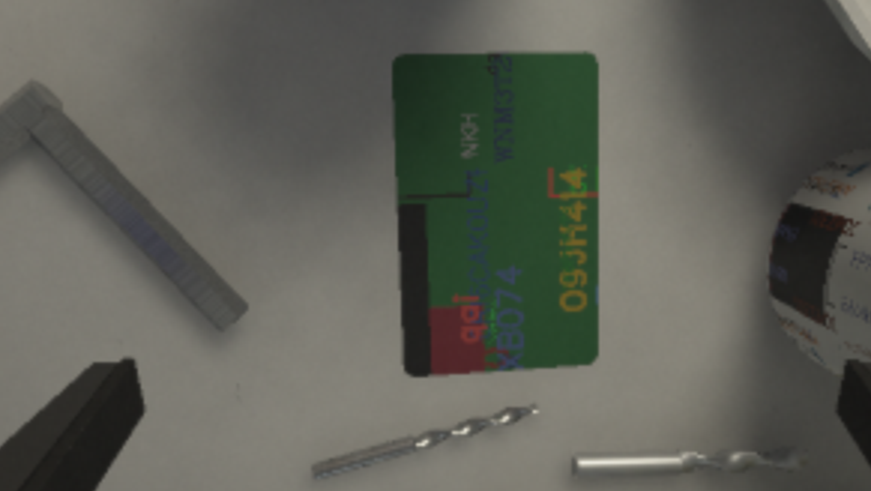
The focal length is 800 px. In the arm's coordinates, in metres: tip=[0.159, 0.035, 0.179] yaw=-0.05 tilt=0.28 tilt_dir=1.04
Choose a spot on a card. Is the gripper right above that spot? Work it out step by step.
Card: at (498, 211)
Going straight down, the gripper lands at: (445, 252)
Error right in the image ≈ 0.014 m
Error up in the image ≈ 0.011 m
Image right, in the arm's axes = (cos(yaw), sin(yaw)) = (cos(-0.05), sin(-0.05)) = (0.999, -0.050)
Image up, in the arm's axes = (-sin(yaw), cos(yaw)) = (0.050, 0.999)
Move = error right * image right + error up * image up = 0.014 * (0.999, -0.050) + 0.011 * (0.050, 0.999) = (0.015, 0.010) m
Goal = tip + move = (0.159, 0.035) + (0.015, 0.010) = (0.174, 0.045) m
Distance to move = sqrt(0.015^2 + 0.010^2) = 0.018 m
Lined up (within 0.02 m)? 0.018 < 0.02, so yes
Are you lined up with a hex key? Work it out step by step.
Hex key: at (97, 184)
Going straight down, the gripper lands at: (445, 252)
Error right in the image ≈ -0.083 m
Error up in the image ≈ 0.020 m
Image right, in the arm's axes = (cos(yaw), sin(yaw)) = (cos(-0.05), sin(-0.05)) = (0.999, -0.050)
Image up, in the arm's axes = (-sin(yaw), cos(yaw)) = (0.050, 0.999)
Move = error right * image right + error up * image up = -0.083 * (0.999, -0.050) + 0.020 * (0.050, 0.999) = (-0.082, 0.024) m
Goal = tip + move = (0.159, 0.035) + (-0.082, 0.024) = (0.077, 0.059) m
Distance to move = sqrt((-0.082)^2 + 0.024^2) = 0.085 m
Lined up (within 0.02 m)? 0.085 >= 0.02, so no
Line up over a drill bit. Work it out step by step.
Drill bit: at (414, 444)
Going straight down, the gripper lands at: (445, 252)
Error right in the image ≈ -0.008 m
Error up in the image ≈ -0.052 m
Image right, in the arm's axes = (cos(yaw), sin(yaw)) = (cos(-0.05), sin(-0.05)) = (0.999, -0.050)
Image up, in the arm's axes = (-sin(yaw), cos(yaw)) = (0.050, 0.999)
Move = error right * image right + error up * image up = -0.008 * (0.999, -0.050) + (-0.052) * (0.050, 0.999) = (-0.011, -0.052) m
Goal = tip + move = (0.159, 0.035) + (-0.011, -0.052) = (0.148, -0.017) m
Distance to move = sqrt((-0.011)^2 + (-0.052)^2) = 0.053 m
Lined up before moving (within 0.02 m)? 0.053 >= 0.02, so no
